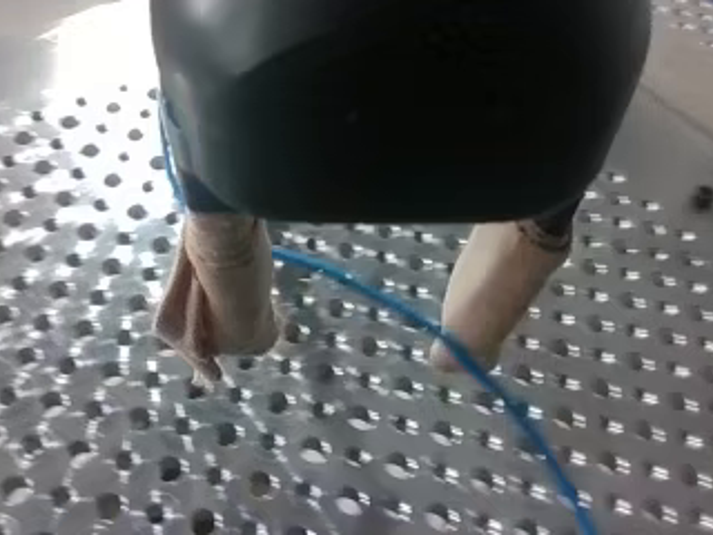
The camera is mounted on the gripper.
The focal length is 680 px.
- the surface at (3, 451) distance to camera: 19.8 centimeters.
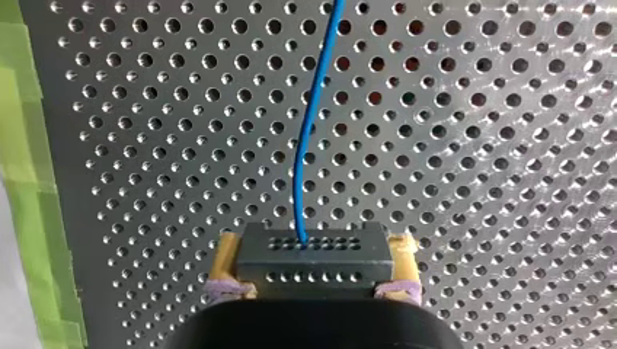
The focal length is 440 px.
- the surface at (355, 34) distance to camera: 25.9 centimeters.
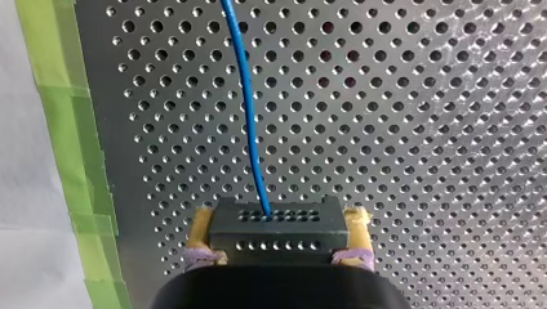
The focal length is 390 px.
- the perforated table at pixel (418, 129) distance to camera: 33.3 centimeters.
